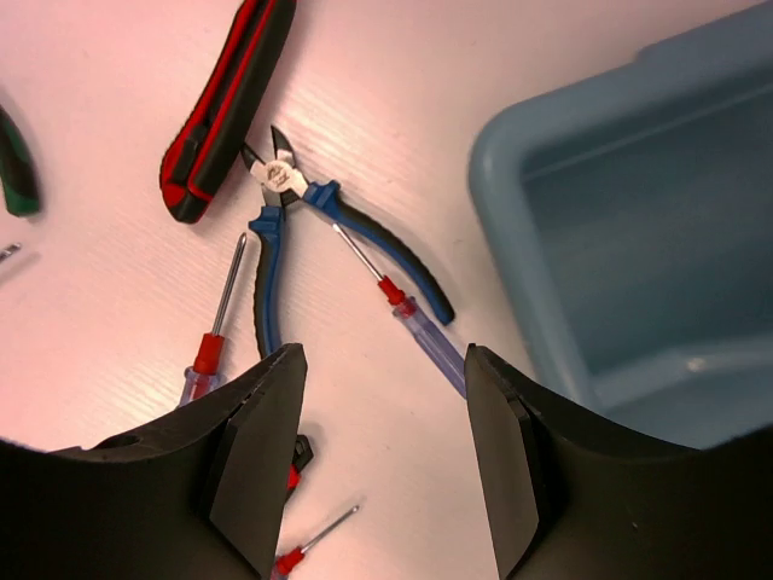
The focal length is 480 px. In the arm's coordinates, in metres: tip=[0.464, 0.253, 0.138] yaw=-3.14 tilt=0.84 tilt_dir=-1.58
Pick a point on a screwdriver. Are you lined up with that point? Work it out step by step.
Screwdriver: pixel (406, 311)
Where the gripper would land if lowered straight down: (382, 320)
Gap right in the image ~ 0.013 m
Gap up in the image ~ 0.006 m
Image right, in the arm's axes = (cos(yaw), sin(yaw)) = (cos(-3.14), sin(-3.14)) = (-1.000, -0.002)
Image up, in the arm's axes = (-sin(yaw), cos(yaw)) = (0.002, -1.000)
Move = gap right * image right + gap up * image up = 0.013 * (-1.000, -0.002) + 0.006 * (0.002, -1.000) = (-0.013, -0.006) m
Goal = tip + move = (0.464, 0.253) + (-0.013, -0.006) = (0.451, 0.247) m
Length of the move = sqrt((-0.013)**2 + (-0.006)**2) = 0.014 m
Lined up (within 0.02 m)? 0.014 < 0.02, so yes
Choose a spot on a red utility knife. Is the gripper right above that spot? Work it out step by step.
Red utility knife: pixel (199, 156)
Where the gripper would land if lowered straight down: (382, 320)
Gap right in the image ~ -0.096 m
Gap up in the image ~ 0.090 m
Image right, in the arm's axes = (cos(yaw), sin(yaw)) = (cos(-3.14), sin(-3.14)) = (-1.000, -0.002)
Image up, in the arm's axes = (-sin(yaw), cos(yaw)) = (0.002, -1.000)
Move = gap right * image right + gap up * image up = -0.096 * (-1.000, -0.002) + 0.090 * (0.002, -1.000) = (0.096, -0.090) m
Goal = tip + move = (0.464, 0.253) + (0.096, -0.090) = (0.560, 0.163) m
Length of the move = sqrt(0.096**2 + (-0.090)**2) = 0.132 m
Lined up (within 0.02 m)? 0.132 >= 0.02, so no
